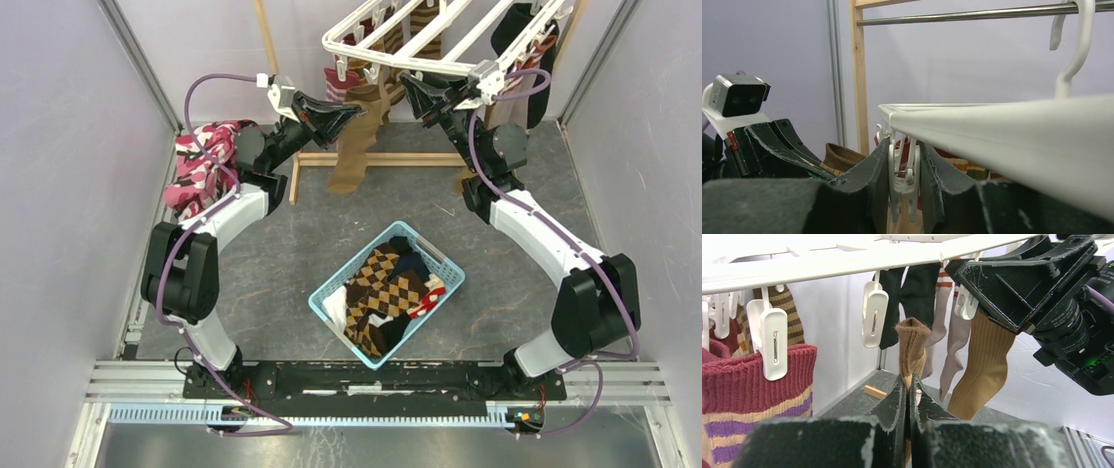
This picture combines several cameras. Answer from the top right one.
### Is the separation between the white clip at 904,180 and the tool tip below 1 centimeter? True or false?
false

